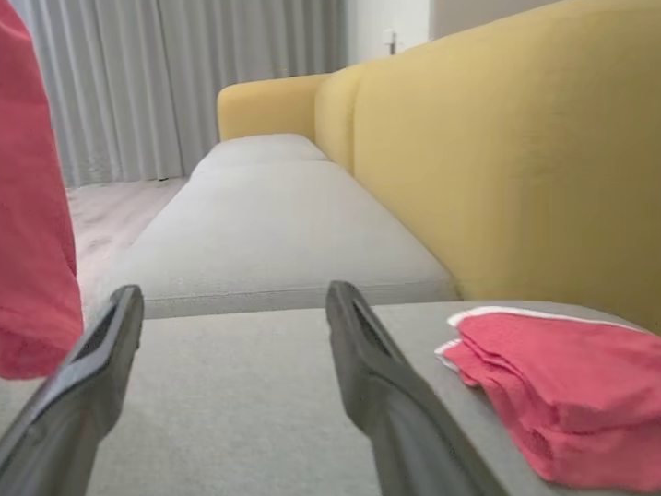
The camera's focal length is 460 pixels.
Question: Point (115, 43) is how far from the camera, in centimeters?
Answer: 332.0

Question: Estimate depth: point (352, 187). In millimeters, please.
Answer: 1194

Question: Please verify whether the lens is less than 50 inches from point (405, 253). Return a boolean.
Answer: True

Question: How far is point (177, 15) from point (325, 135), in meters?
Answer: 2.031

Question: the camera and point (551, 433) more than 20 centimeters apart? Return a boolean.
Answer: True

